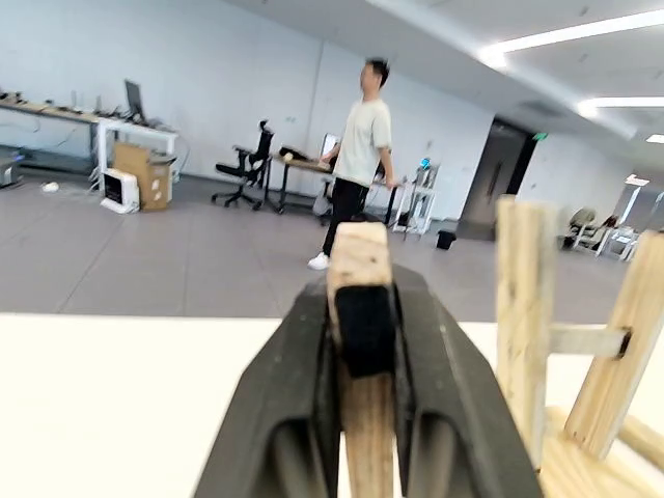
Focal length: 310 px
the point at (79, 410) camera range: 11 inches.
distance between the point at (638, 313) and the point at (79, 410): 20 inches.
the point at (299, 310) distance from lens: 3 inches.
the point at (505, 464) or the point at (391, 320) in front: The point at (505, 464).
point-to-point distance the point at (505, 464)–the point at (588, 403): 14 inches.
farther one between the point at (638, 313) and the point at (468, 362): The point at (638, 313).
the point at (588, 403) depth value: 12 inches.
